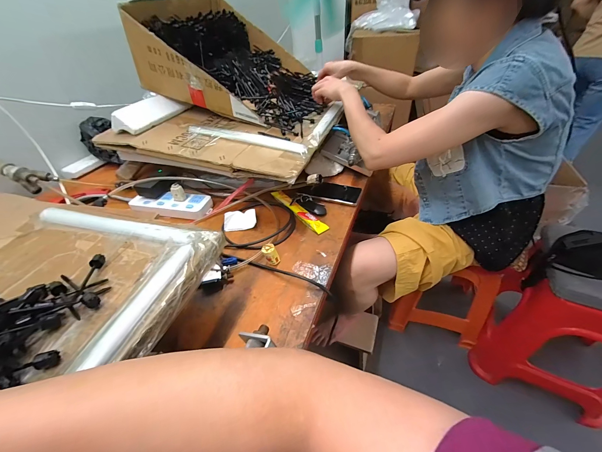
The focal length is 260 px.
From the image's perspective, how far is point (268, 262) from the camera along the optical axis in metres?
0.515

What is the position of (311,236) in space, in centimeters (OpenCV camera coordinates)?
(2.4, 2.4, 57.3)

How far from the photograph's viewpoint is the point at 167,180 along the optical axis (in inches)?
26.77

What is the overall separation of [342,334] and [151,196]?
767 millimetres

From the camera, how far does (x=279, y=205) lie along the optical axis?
2.130 ft

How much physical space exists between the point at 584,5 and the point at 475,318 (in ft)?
6.540

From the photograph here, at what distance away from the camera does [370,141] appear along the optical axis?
0.595 metres

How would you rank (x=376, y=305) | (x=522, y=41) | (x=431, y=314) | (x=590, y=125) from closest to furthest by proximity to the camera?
(x=522, y=41) < (x=431, y=314) < (x=376, y=305) < (x=590, y=125)

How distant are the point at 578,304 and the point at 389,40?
1871 mm

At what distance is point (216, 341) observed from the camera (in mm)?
406

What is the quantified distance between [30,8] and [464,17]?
1.097 m

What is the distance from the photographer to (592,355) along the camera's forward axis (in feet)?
3.332

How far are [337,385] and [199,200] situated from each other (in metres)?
0.609

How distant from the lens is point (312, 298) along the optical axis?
17.90 inches

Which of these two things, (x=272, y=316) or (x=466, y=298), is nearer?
(x=272, y=316)

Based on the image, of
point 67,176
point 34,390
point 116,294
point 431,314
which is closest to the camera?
point 34,390

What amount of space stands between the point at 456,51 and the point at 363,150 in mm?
313

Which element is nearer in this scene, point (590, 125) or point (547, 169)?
point (547, 169)

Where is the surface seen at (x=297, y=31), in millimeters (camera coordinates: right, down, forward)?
(-31, -1565, 2090)

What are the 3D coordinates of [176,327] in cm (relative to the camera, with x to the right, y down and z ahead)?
(-20.3, 16.5, 42.4)

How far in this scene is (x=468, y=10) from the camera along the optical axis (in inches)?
21.07

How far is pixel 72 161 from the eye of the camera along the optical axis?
2.810 feet

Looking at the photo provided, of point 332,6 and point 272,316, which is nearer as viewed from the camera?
point 272,316
